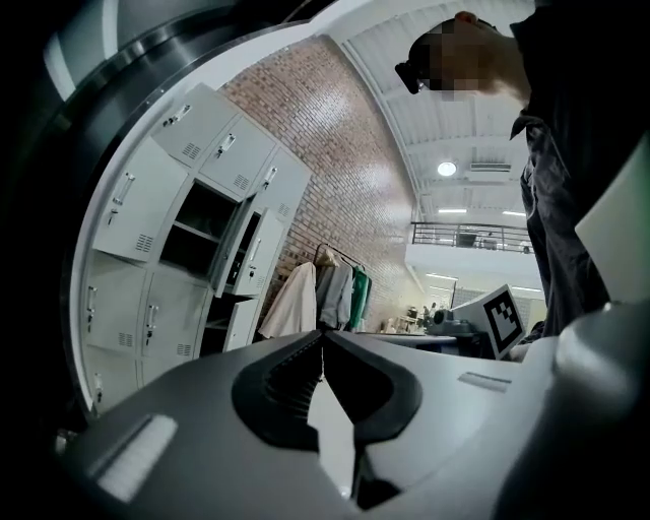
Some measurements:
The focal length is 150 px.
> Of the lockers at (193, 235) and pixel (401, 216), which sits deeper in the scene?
Pixel (401, 216).
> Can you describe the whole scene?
A fisheye view past a dark gripper shows an indoor room with a brick wall and a high white ceiling. Pale metal lockers stand on the left, some with their doors open, and clothes hang on a rack beyond them. A person in dark clothing and a cap is on the right, near a panel with a black and white pattern.
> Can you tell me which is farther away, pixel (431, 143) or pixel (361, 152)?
Pixel (431, 143).
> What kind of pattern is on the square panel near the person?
A blocky black and white marker pattern
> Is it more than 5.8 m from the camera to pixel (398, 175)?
No.
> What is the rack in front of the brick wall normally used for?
Hanging clothes
